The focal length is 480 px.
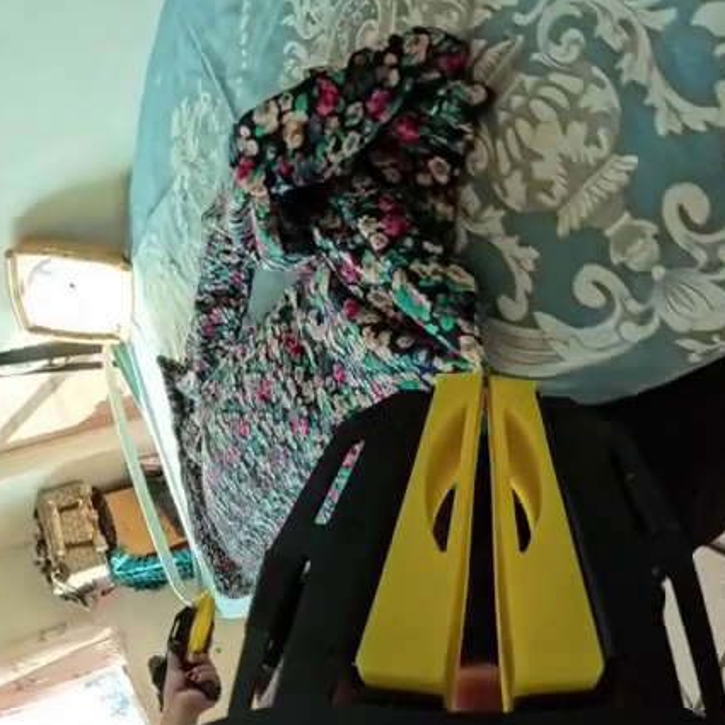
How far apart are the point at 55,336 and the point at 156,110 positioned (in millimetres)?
828

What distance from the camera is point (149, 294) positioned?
104.5 cm

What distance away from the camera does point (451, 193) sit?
223mm

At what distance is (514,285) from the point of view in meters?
0.198

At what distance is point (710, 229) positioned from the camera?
0.429 ft

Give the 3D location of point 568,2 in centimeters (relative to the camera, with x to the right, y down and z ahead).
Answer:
(7.5, -15.1, 15.4)

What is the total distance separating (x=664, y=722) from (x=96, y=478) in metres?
2.977

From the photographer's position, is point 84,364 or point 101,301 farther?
point 84,364

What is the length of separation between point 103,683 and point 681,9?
148.56 inches

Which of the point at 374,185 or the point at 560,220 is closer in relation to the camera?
the point at 560,220

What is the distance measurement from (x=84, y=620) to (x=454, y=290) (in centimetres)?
343.5

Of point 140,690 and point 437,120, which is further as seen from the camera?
point 140,690

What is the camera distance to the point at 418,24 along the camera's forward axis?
0.232 metres

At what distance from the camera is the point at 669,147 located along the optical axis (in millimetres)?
133

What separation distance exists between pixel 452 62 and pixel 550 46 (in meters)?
0.048

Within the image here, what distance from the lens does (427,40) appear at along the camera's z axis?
0.649 feet

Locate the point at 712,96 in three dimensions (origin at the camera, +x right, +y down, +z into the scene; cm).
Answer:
(10.9, -9.2, 11.6)

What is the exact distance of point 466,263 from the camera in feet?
0.725

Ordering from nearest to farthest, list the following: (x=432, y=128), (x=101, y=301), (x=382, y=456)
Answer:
(x=382, y=456) → (x=432, y=128) → (x=101, y=301)

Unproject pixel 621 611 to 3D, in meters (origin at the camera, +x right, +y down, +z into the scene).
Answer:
(0.037, 0.037, 0.057)

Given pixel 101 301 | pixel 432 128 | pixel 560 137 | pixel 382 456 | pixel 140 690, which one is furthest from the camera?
pixel 140 690

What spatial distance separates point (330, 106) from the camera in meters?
0.212

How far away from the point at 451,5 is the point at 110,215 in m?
1.186
